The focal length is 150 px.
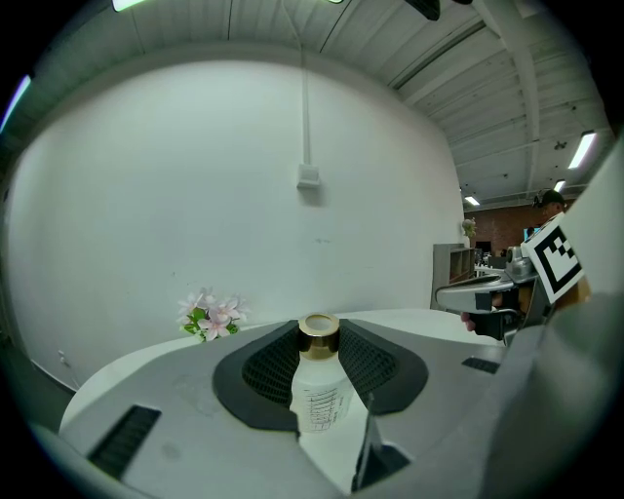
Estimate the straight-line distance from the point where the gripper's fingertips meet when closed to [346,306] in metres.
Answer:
0.572

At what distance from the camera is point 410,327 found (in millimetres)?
409

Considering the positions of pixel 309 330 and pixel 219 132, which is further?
pixel 219 132

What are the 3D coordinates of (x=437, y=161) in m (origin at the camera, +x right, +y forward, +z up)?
(1.160, 1.021, 0.831)

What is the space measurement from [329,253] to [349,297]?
0.737 ft

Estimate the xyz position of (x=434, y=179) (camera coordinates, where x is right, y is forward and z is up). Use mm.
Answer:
(1002, 958, 580)

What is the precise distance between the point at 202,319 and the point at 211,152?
0.560 m

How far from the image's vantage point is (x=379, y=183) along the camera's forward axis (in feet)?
2.318

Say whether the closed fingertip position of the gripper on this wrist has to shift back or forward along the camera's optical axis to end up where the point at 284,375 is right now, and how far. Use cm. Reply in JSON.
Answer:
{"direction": "back", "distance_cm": 3.3}

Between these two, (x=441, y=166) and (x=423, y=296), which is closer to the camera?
(x=423, y=296)

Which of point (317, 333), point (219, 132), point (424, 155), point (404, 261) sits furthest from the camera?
point (424, 155)

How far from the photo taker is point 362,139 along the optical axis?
0.673 meters

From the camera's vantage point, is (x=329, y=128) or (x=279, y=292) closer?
(x=279, y=292)

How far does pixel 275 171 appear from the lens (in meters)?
0.517

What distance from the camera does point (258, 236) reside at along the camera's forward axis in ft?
1.637

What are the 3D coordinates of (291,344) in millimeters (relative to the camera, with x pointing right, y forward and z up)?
(-16, 91, -66)

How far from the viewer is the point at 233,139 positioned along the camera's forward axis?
45.2 centimetres

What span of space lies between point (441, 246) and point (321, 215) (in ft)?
2.995

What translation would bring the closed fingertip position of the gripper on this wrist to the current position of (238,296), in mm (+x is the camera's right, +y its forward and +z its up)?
(-185, 204, -58)

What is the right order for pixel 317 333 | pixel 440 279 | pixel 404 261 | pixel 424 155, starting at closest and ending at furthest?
pixel 317 333 → pixel 404 261 → pixel 440 279 → pixel 424 155

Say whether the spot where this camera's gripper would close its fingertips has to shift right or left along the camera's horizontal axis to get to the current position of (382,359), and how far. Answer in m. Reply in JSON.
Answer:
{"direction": "right", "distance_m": 0.025}

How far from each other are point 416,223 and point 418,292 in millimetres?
456

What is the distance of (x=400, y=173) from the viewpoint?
2.547 ft

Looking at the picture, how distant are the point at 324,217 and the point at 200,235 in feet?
1.523

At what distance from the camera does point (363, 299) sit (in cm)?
66.1

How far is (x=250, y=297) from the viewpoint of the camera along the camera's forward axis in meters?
0.484

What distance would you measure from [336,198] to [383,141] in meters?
0.564
